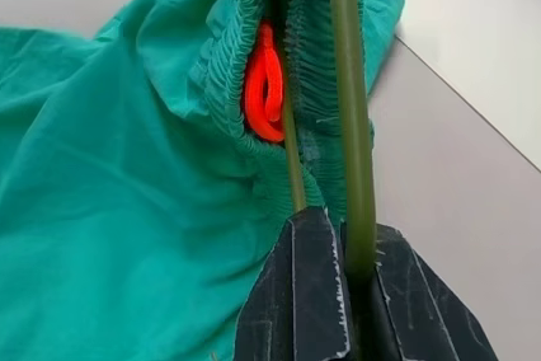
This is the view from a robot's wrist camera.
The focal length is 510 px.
**Question:** If I poke the shorts at (51,212) on its right side, will it slide toward the centre of the photo?
**Answer:** no

**Question:** Which side of the frame should the arm head for if it wants to avoid the shorts at (51,212): right or left?
**Answer:** right

